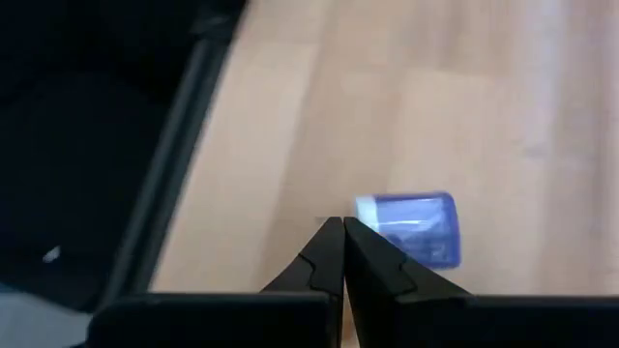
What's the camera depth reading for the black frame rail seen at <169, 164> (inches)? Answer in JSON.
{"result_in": 5.9}
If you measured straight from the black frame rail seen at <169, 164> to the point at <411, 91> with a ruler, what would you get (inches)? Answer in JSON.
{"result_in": 4.8}
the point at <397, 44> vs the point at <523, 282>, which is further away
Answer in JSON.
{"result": "point at <397, 44>"}
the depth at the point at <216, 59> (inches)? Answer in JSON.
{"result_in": 6.4}
